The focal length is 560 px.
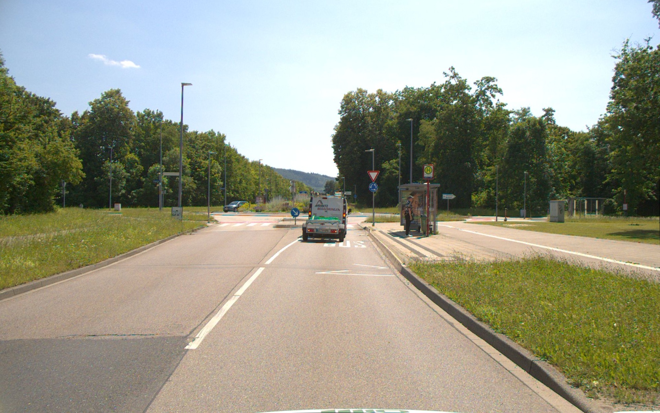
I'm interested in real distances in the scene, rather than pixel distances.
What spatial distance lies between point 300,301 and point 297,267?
5134 millimetres

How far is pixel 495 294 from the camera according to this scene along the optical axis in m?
8.58

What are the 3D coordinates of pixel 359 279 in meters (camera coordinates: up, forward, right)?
(-1.57, 11.97, 0.52)

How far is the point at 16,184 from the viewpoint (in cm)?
2970

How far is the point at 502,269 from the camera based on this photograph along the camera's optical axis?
11.7 m

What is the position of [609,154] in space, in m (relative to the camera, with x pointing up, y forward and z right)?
(6.20, 73.77, 36.47)

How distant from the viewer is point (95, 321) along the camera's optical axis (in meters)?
7.29

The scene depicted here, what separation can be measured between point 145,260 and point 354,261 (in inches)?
237

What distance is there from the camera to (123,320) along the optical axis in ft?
24.2

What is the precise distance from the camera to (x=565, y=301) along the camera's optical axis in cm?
785

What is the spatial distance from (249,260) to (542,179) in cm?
6349

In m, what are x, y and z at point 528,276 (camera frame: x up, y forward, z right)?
(-1.39, 11.08, 3.86)

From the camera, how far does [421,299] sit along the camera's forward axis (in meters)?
9.48

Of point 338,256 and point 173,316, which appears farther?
point 338,256

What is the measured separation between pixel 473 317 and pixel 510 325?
2.40ft

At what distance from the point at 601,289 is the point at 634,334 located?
2.58 metres

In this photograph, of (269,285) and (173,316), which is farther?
(269,285)

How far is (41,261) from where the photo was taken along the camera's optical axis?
1207 centimetres

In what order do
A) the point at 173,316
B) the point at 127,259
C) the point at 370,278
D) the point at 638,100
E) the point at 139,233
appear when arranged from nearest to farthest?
the point at 173,316, the point at 370,278, the point at 127,259, the point at 139,233, the point at 638,100

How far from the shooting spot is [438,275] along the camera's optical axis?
10.5 metres

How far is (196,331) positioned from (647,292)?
6.84 metres

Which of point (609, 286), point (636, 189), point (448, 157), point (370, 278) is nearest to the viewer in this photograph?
point (609, 286)
